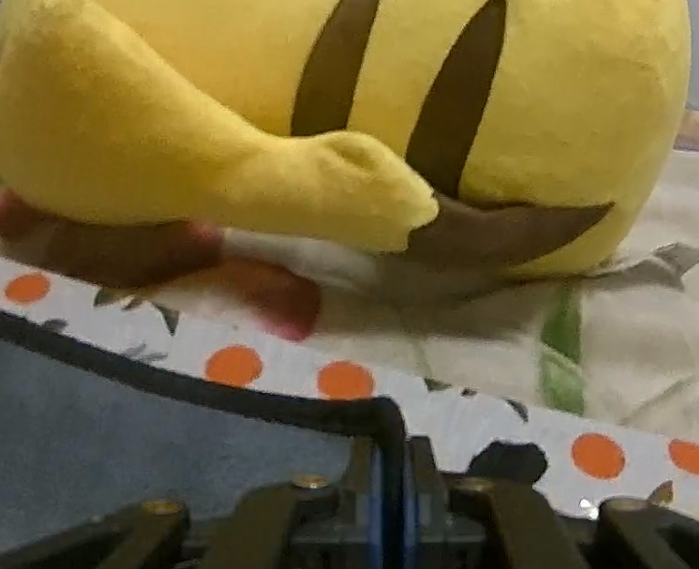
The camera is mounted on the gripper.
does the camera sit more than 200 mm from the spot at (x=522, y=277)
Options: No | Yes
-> Yes
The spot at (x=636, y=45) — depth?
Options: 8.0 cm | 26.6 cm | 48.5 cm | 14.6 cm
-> 26.6 cm
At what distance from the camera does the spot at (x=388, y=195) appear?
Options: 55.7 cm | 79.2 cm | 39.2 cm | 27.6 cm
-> 27.6 cm
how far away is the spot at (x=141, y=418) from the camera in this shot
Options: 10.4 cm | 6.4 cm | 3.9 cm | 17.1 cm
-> 17.1 cm
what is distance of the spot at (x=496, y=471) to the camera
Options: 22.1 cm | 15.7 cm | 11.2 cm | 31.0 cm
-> 22.1 cm
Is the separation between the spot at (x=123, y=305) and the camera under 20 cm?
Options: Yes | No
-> No
